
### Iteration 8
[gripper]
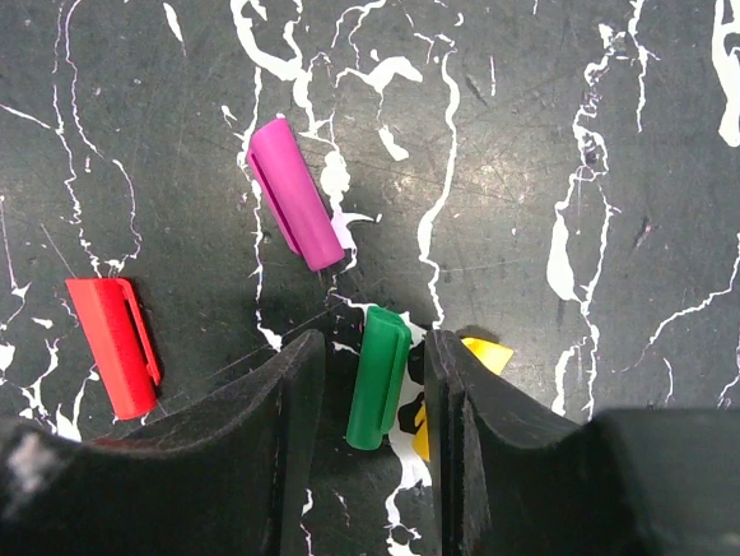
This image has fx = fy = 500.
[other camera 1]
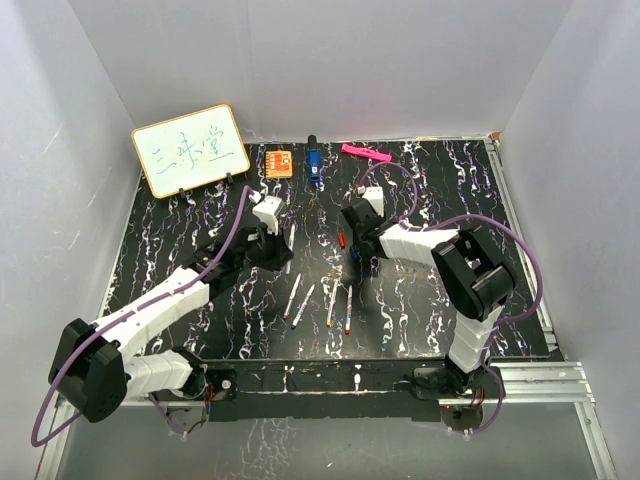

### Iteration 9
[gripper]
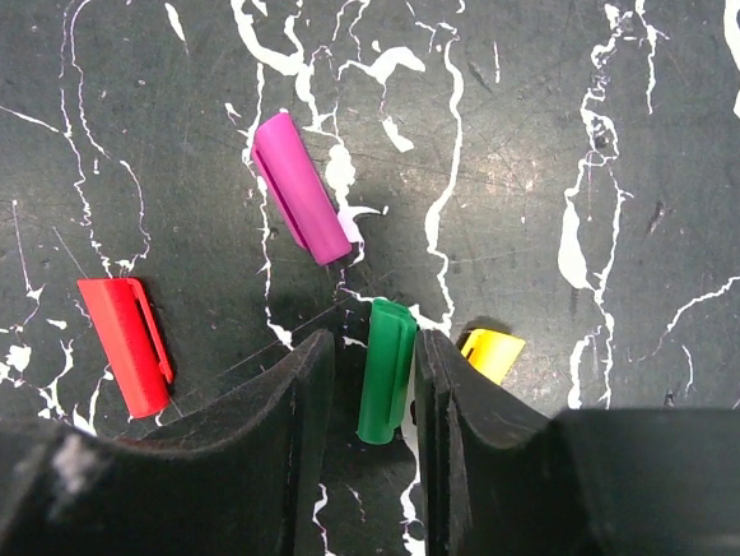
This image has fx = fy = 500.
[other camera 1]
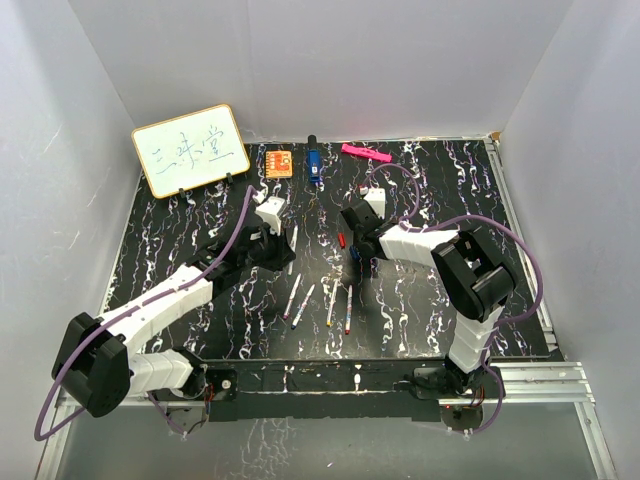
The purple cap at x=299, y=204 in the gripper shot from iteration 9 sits 0.138 m from the camera.
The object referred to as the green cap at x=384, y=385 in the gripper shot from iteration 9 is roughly 0.043 m long.
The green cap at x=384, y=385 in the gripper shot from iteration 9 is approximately 0.013 m in width.
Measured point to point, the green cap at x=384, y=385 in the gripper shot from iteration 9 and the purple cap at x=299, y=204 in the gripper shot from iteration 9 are 0.057 m apart.
